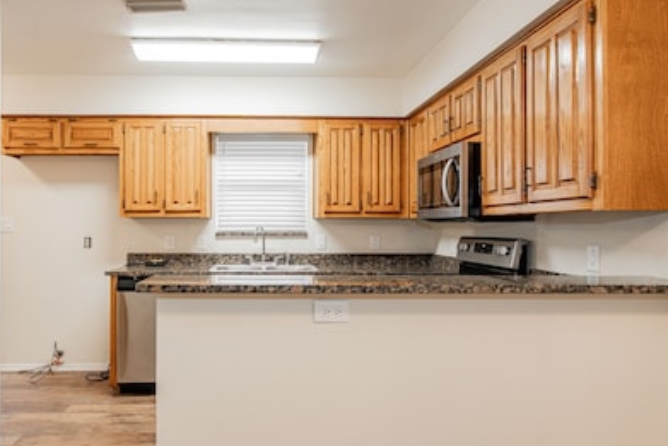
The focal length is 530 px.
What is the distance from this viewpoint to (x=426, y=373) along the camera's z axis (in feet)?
6.54

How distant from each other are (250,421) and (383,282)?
70 cm

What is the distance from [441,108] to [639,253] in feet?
5.71

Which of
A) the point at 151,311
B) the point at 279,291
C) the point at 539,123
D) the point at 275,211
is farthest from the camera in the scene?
the point at 275,211

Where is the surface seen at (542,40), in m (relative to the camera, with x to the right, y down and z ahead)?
(0.89, -0.80, 2.45)

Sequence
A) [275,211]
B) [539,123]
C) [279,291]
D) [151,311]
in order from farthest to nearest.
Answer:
[275,211]
[151,311]
[539,123]
[279,291]

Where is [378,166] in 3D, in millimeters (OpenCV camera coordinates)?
(342, -463, 4448)

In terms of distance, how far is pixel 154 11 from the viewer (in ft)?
9.27

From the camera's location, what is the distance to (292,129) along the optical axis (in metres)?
4.32

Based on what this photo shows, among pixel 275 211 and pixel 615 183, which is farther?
pixel 275 211

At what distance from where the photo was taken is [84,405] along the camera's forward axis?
360 cm

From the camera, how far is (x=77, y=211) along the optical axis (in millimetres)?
4441

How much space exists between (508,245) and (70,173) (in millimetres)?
3559

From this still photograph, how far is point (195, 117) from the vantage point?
4178 millimetres

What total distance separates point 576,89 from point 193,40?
2.23 metres

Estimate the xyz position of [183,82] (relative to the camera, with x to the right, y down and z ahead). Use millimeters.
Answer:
(-1220, -1126, 4162)

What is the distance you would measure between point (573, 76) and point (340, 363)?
56.7 inches

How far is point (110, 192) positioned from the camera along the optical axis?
4480 millimetres

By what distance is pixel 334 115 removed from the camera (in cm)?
438

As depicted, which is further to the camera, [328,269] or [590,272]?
[328,269]

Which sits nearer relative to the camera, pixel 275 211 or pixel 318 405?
pixel 318 405

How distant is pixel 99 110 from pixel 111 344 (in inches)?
72.8

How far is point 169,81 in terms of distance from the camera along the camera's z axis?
4.14 m
